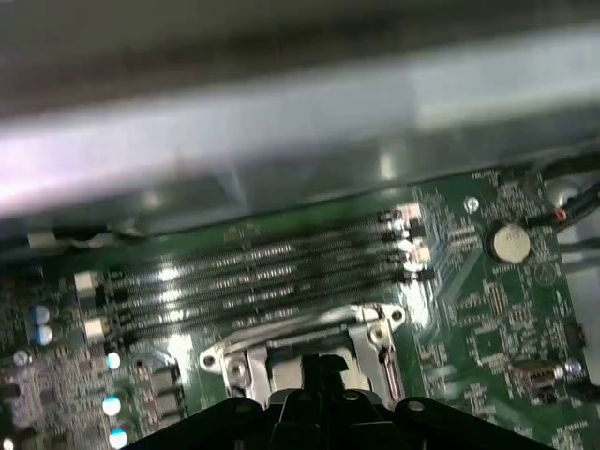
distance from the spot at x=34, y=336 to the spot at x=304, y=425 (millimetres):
146
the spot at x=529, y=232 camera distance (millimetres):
196
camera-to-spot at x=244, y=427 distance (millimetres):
100
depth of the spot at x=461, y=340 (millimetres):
189
